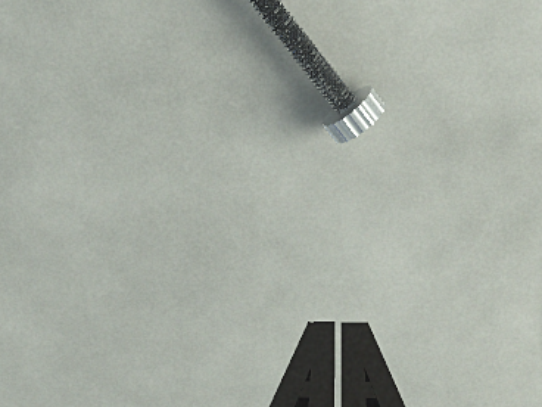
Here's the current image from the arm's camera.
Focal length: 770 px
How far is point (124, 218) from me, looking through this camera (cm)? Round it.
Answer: 27 cm.
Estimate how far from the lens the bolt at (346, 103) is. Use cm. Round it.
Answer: 23 cm.
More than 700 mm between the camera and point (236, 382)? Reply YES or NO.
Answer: NO.
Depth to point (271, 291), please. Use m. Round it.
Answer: 0.28 m.
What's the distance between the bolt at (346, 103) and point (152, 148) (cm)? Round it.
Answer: 7 cm.
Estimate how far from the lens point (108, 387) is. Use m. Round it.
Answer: 0.30 m.
